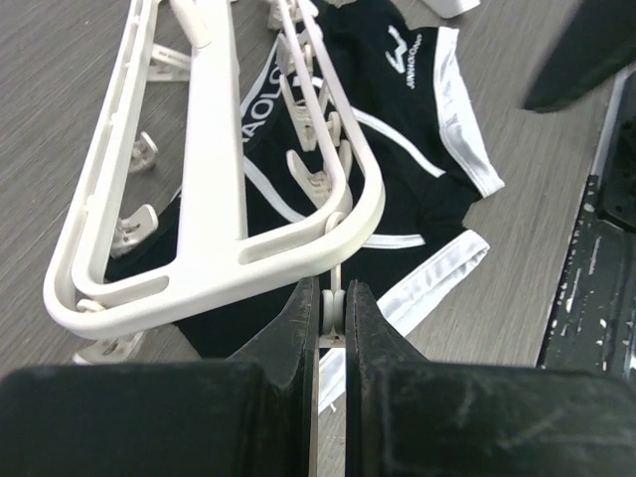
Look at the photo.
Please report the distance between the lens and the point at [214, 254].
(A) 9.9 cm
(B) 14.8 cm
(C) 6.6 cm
(B) 14.8 cm
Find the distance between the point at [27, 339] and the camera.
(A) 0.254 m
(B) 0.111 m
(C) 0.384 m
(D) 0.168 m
(A) 0.254 m
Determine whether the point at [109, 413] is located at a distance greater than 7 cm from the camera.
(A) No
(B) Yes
(A) No
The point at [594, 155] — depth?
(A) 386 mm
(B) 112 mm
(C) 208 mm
(A) 386 mm
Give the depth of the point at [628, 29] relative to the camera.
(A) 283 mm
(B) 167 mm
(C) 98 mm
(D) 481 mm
(C) 98 mm
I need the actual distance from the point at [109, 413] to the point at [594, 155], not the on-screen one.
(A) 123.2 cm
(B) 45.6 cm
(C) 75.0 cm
(B) 45.6 cm
